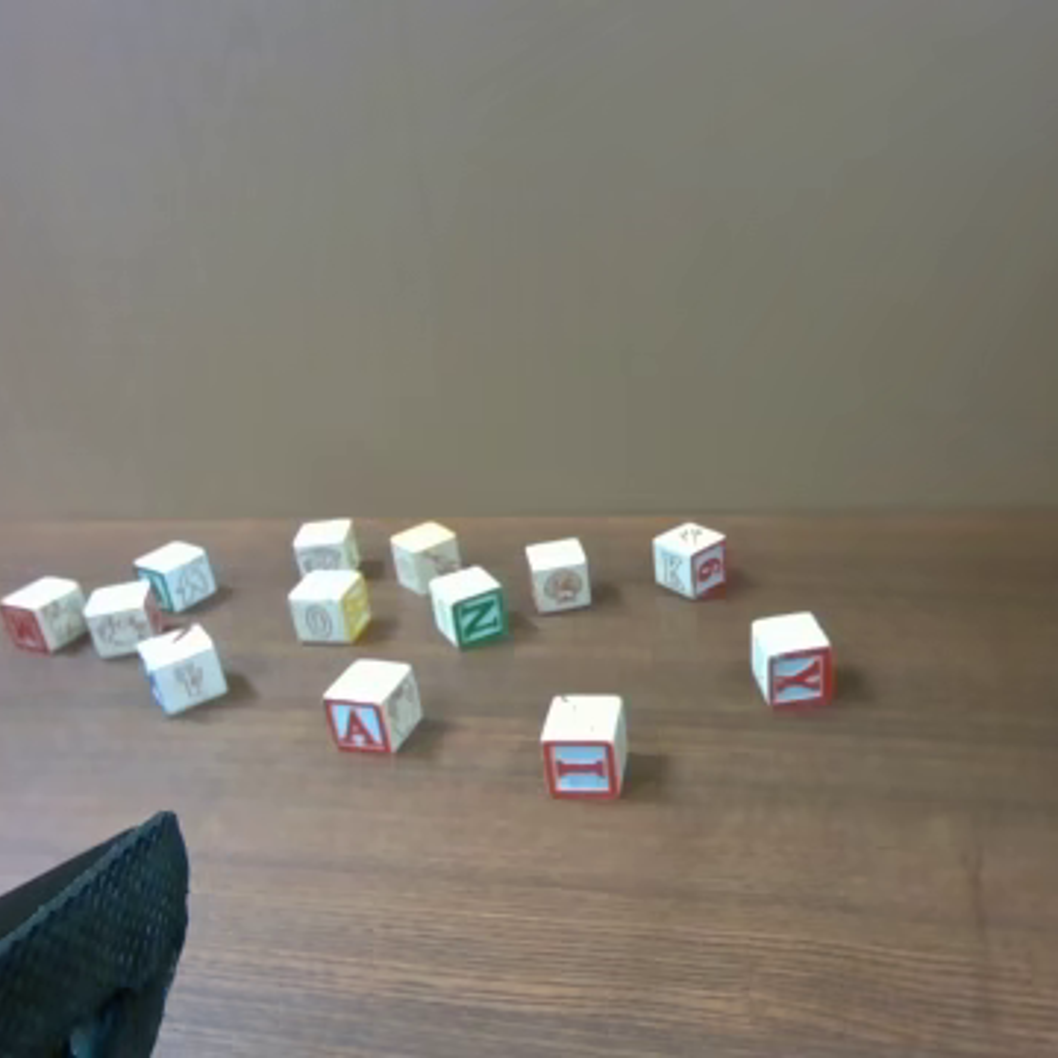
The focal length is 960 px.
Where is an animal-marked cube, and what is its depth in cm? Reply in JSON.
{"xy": [586, 721], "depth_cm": 38.4}
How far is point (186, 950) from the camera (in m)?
0.328
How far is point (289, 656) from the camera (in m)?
0.505
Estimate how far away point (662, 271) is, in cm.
56.8
